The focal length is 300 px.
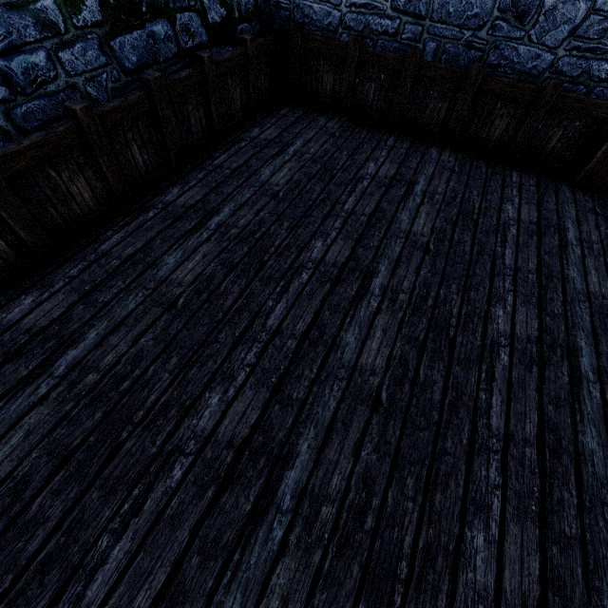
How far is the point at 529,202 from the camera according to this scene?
169 inches

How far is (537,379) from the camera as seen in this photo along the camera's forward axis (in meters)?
2.64

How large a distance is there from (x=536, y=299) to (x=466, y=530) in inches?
94.4

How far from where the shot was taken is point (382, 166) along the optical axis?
15.1 feet

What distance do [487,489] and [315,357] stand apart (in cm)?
152

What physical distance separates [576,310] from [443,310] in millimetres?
1443

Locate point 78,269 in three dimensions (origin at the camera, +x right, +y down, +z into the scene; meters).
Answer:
(-2.23, -0.34, 3.00)

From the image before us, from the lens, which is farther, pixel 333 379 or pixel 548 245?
pixel 548 245

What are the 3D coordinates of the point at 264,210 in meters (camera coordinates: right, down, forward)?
(-0.49, -1.16, 3.76)

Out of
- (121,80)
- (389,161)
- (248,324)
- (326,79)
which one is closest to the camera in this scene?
(248,324)

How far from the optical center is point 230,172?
4.22 meters

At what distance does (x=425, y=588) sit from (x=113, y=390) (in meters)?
2.45

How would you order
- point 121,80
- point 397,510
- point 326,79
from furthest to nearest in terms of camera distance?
point 326,79
point 121,80
point 397,510

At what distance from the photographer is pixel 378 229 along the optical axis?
3701mm

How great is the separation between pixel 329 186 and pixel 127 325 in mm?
3012

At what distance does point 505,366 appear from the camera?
8.85 feet

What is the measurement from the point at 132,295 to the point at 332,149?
3682 millimetres

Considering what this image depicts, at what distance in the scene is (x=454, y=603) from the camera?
1754 millimetres

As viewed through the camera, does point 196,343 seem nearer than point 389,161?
Yes

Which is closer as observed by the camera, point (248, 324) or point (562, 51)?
point (248, 324)

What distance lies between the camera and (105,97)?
10.7 ft

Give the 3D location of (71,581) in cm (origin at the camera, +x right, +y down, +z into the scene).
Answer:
(-129, 154, 169)

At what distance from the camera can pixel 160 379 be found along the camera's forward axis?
94.7 inches
